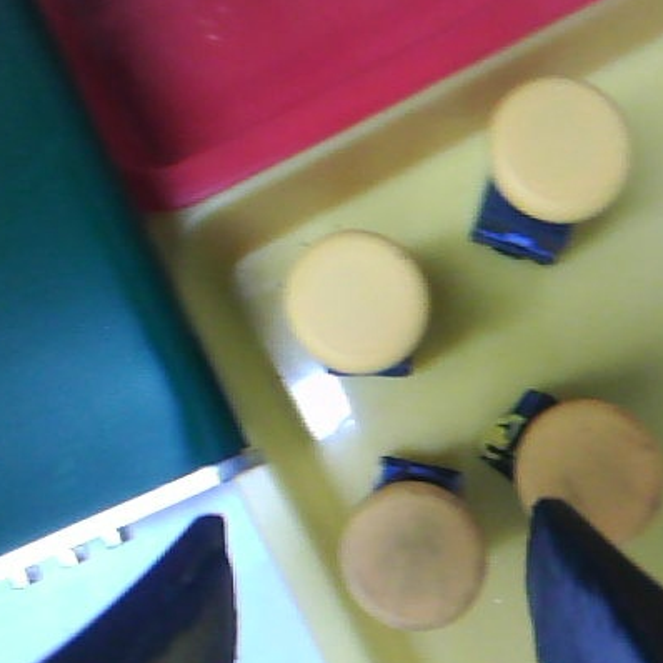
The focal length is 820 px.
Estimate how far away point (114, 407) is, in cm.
22.5
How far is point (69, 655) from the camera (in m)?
0.079
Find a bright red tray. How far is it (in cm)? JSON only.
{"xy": [209, 82], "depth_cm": 29.9}
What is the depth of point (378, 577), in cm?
21.3
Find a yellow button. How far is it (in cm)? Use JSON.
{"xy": [557, 134], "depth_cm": 21.8}
